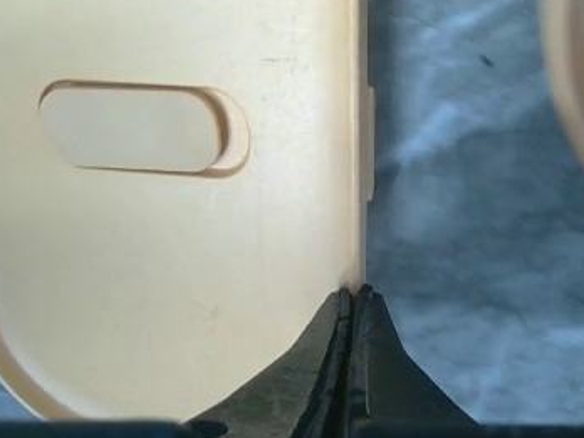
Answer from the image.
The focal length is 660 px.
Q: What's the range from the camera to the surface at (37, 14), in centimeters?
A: ~14.4 cm
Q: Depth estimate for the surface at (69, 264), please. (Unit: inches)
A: ~6.8 in
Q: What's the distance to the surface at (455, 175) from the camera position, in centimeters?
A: ~13.9 cm
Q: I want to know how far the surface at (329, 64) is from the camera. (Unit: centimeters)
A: ~13.0 cm
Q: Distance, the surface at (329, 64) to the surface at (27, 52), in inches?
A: ~2.6 in
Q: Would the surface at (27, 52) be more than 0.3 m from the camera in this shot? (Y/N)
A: N
